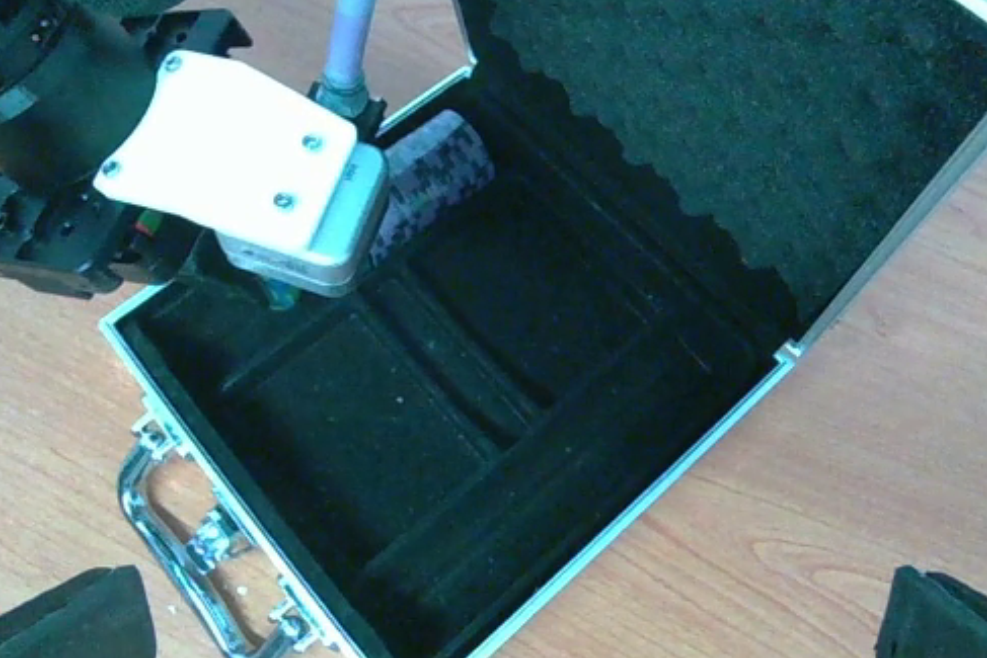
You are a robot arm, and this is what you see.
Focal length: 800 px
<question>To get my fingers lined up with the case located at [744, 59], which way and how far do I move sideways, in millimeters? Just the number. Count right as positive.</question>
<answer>64</answer>
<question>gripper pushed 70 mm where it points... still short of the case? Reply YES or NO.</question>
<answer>YES</answer>
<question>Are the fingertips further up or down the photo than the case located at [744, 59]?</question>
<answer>down</answer>
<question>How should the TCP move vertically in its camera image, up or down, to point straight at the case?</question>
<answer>up</answer>
